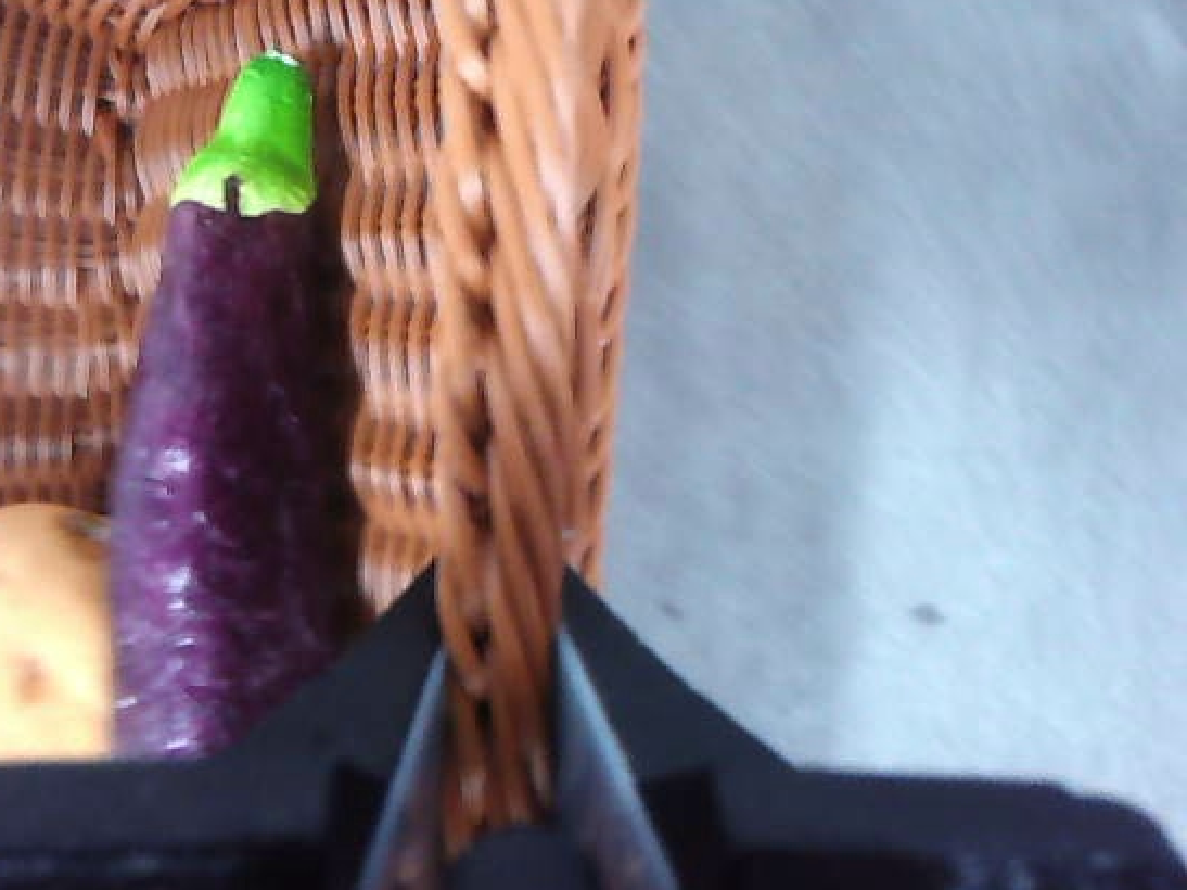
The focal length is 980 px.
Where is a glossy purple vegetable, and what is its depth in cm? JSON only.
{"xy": [224, 595], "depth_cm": 16.1}
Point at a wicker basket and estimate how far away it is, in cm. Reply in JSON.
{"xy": [31, 33], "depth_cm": 22.7}
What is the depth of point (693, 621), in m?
0.227
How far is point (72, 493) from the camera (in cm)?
22.9
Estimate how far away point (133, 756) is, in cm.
15.6
